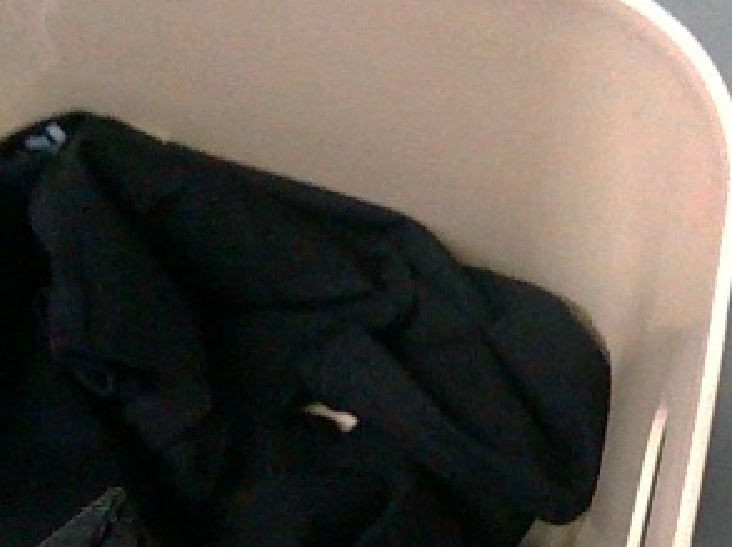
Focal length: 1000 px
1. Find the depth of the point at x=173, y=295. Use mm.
roughly 358 millimetres
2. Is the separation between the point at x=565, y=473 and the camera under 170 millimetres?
no
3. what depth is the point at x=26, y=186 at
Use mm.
roughly 363 millimetres
